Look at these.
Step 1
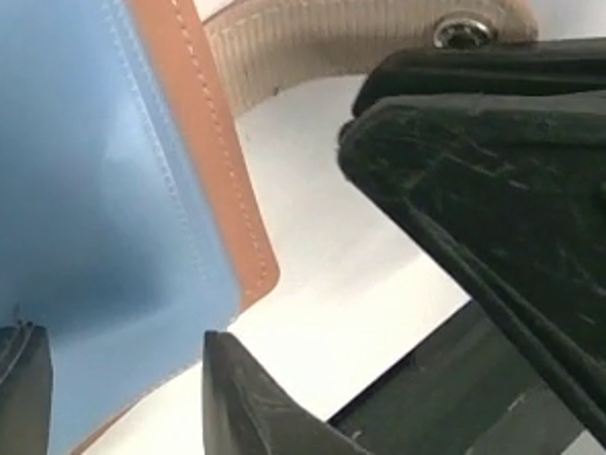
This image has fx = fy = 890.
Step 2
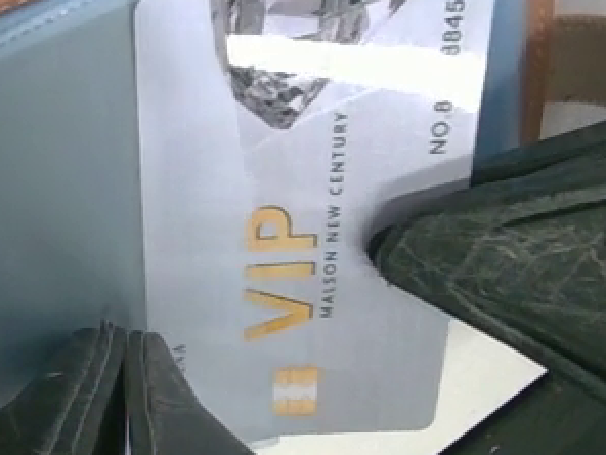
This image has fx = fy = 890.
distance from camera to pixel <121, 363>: 0.130 m
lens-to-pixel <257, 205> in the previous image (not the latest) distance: 0.178 m
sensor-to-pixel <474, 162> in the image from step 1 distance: 0.133 m
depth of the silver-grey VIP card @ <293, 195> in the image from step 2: 0.148 m
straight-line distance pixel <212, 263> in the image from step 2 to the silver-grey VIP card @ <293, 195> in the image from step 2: 0.018 m
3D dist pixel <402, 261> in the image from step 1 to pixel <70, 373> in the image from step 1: 0.108 m
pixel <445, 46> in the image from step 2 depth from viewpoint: 0.142 m
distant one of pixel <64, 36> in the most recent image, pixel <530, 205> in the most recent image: pixel <530, 205> in the most recent image
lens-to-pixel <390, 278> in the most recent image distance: 0.150 m
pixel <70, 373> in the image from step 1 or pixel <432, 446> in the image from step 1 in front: pixel <70, 373> in the image from step 1
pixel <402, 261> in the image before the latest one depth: 0.238 m
